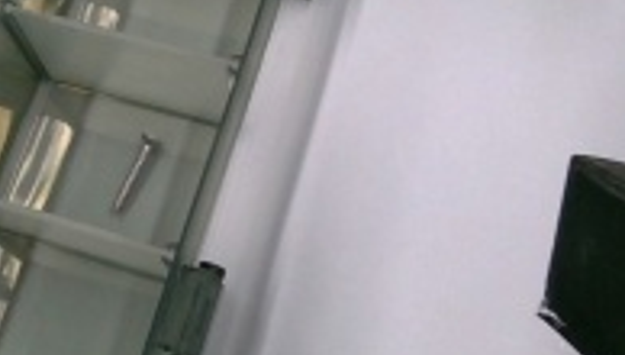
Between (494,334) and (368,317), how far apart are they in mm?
34

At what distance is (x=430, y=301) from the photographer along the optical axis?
0.197 metres

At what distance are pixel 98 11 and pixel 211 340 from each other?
10.8 cm

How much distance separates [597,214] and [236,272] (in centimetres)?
11.6

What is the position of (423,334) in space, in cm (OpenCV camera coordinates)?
(2.9, 4.2, 19.4)

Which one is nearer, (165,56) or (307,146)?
(165,56)

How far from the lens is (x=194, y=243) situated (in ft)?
0.558

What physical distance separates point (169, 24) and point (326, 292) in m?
0.095

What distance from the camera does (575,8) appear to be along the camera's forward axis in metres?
0.227

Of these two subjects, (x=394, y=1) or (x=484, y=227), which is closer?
(x=484, y=227)

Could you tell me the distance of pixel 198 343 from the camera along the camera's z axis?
0.162m

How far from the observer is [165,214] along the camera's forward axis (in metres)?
0.197

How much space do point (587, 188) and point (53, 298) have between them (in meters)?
0.144

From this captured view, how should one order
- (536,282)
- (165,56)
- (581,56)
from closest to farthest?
1. (165,56)
2. (536,282)
3. (581,56)

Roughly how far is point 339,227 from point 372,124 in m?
0.033

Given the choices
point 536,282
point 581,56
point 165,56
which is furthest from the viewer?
point 581,56

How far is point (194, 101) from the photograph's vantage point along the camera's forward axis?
0.194 m

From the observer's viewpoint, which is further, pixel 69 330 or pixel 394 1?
pixel 394 1

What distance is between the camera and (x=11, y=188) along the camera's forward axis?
0.195m

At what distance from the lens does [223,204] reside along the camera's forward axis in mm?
200

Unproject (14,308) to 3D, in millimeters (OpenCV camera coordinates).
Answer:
(-83, 37, 186)

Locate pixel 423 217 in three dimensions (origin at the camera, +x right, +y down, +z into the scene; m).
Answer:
(0.031, 0.012, 0.204)

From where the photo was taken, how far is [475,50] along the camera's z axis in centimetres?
22.1
